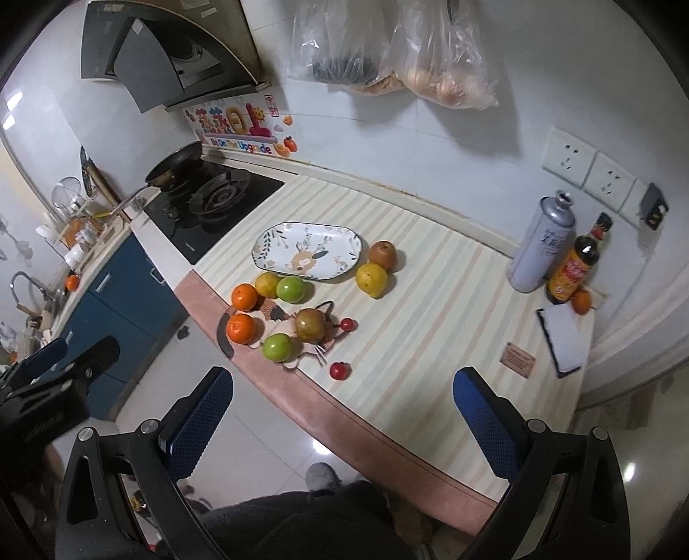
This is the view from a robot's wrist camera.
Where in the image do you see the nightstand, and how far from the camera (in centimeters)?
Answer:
I'd need a view that shows the nightstand, and this one doesn't.
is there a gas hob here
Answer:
Yep.
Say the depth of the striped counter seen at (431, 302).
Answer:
51.9 cm.
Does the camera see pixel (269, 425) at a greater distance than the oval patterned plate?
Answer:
Yep.
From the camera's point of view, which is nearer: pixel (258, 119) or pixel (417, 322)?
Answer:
Pixel (417, 322).
